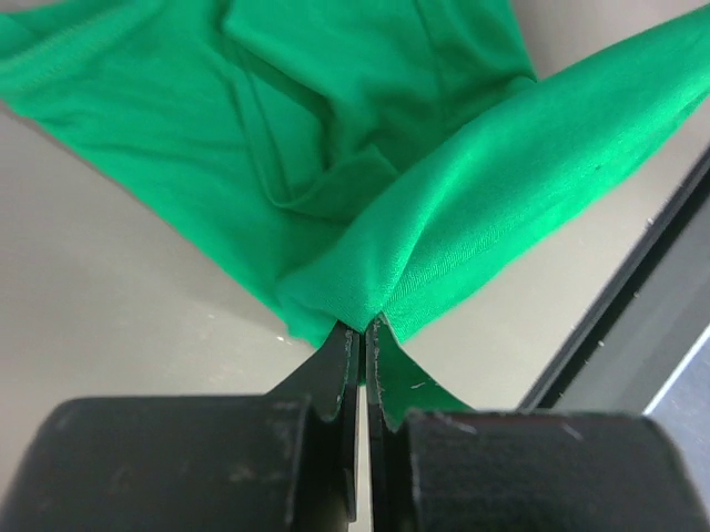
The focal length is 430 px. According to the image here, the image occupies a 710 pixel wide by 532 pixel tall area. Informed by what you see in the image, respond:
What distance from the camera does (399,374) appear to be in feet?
0.297

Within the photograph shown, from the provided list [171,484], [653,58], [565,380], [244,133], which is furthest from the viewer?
[565,380]

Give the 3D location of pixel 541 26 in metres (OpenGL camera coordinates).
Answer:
(0.113, 0.150, -0.266)

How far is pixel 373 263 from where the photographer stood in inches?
5.32

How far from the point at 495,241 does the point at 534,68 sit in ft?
0.605

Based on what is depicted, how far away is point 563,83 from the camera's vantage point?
0.153m

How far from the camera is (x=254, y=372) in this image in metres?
0.277

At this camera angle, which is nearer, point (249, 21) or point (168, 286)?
point (249, 21)

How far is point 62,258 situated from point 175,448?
232 millimetres

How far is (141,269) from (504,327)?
0.853 feet

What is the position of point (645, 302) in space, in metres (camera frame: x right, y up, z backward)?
(0.259, -0.032, -0.390)

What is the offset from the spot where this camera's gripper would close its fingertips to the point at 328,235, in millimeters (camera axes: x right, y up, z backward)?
(-19, 37, -104)

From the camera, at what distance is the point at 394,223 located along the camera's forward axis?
0.463ft

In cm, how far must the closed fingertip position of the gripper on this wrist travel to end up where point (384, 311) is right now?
1.3

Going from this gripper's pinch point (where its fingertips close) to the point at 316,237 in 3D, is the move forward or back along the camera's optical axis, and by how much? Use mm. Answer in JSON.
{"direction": "forward", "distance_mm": 103}

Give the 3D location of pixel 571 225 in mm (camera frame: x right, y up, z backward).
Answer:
(162, 32, -331)

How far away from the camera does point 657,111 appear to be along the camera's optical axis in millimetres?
146

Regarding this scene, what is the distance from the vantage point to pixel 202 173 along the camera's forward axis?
0.212 meters

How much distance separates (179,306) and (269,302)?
5.1 centimetres

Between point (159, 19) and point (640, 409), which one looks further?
point (640, 409)

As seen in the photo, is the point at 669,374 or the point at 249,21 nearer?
the point at 249,21

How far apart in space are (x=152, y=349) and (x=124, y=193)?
0.091 meters

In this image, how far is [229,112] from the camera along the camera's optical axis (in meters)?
0.200

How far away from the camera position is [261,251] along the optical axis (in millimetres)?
244

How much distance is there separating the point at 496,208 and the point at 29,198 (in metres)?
0.212

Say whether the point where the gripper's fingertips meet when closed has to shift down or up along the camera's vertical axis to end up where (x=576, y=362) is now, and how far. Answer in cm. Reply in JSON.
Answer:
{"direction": "down", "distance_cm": 6.8}

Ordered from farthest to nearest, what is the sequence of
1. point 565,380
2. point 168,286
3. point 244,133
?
point 565,380 → point 168,286 → point 244,133
